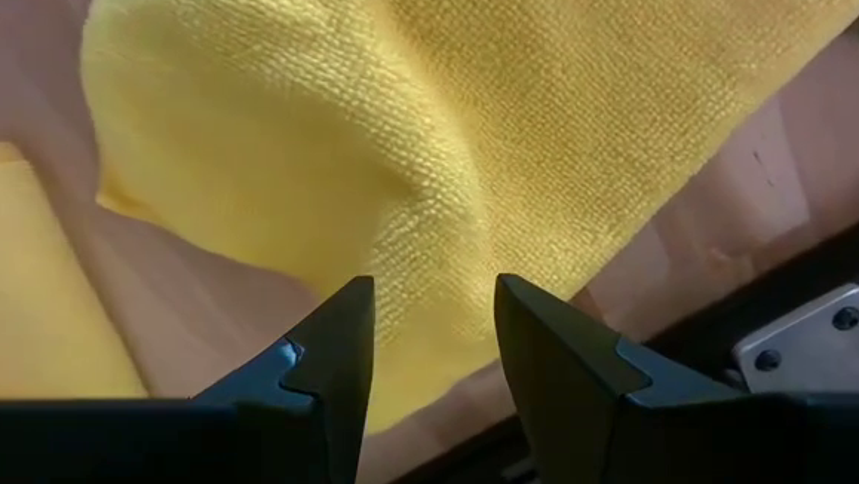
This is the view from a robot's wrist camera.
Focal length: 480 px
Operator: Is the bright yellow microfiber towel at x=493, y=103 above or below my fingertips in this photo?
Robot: Above.
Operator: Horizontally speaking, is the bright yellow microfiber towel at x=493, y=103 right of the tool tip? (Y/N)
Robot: Y.
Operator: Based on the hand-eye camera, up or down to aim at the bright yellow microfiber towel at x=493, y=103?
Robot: up
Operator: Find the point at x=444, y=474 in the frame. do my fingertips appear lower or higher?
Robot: Higher.
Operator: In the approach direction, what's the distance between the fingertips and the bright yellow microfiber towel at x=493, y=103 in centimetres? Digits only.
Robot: 1.7
